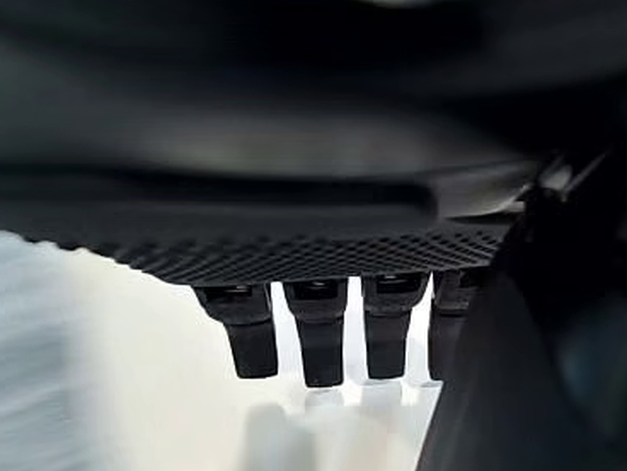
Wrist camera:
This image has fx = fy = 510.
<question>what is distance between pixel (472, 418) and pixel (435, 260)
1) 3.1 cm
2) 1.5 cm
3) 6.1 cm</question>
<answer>1</answer>
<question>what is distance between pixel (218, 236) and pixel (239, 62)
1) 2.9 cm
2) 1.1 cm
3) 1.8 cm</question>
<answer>1</answer>
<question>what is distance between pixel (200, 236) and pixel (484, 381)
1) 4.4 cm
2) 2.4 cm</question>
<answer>1</answer>
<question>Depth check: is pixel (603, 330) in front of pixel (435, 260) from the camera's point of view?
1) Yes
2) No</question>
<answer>1</answer>
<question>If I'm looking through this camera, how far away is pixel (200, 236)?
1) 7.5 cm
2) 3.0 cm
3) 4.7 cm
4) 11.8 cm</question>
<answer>1</answer>
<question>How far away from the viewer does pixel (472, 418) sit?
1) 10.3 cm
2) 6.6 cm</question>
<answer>2</answer>
